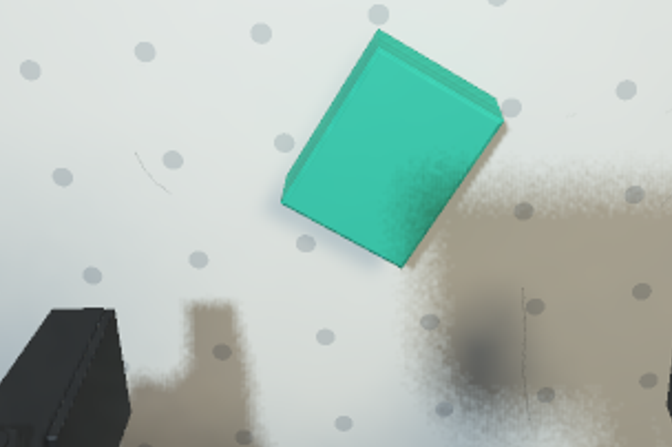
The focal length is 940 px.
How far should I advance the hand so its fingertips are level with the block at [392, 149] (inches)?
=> 2.1 in.
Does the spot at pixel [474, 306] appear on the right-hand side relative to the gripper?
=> Yes.
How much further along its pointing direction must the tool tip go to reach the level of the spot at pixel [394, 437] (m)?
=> 0.064 m.
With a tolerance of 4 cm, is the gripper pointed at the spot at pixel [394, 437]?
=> No.
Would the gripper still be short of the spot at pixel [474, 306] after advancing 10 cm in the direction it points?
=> No.
